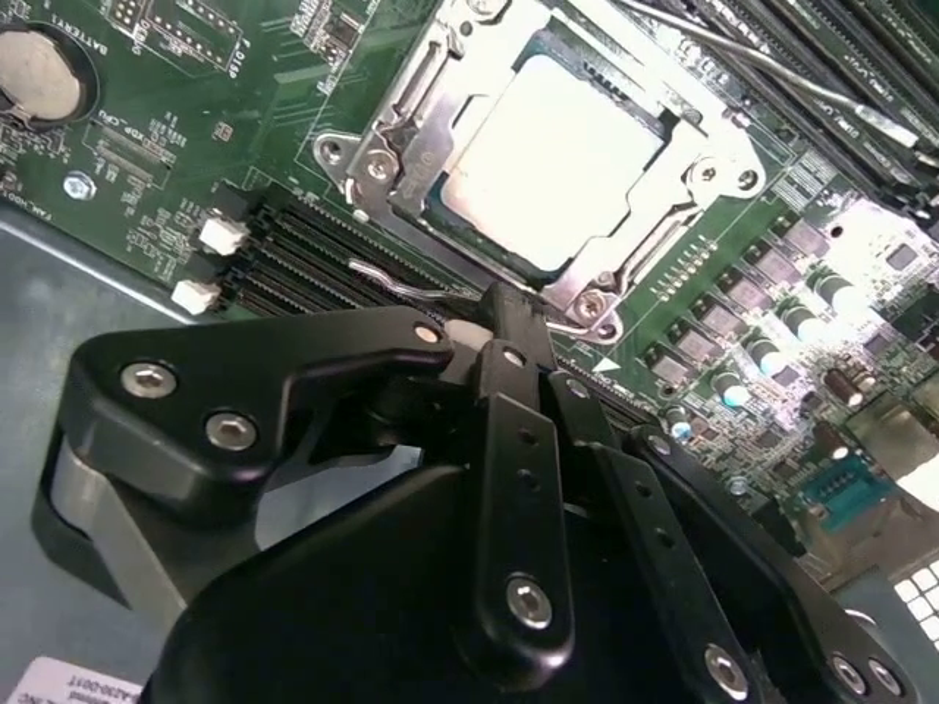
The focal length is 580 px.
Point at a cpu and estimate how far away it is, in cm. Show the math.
Location: (565, 163)
Endpoints: (496, 241), (606, 97)
Apparent size = sqrt((606 - 496)^2 + (241 - 97)^2) = 181 px
Actual size ≈ 4.4 cm
Distance = focal length * actual size / apparent size = 580 * 4.4 / 181 = 14.1 cm
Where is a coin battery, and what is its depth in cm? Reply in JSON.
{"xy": [37, 75], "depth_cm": 13.9}
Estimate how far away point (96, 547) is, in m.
0.075
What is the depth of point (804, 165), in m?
0.154
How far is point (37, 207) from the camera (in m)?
0.162
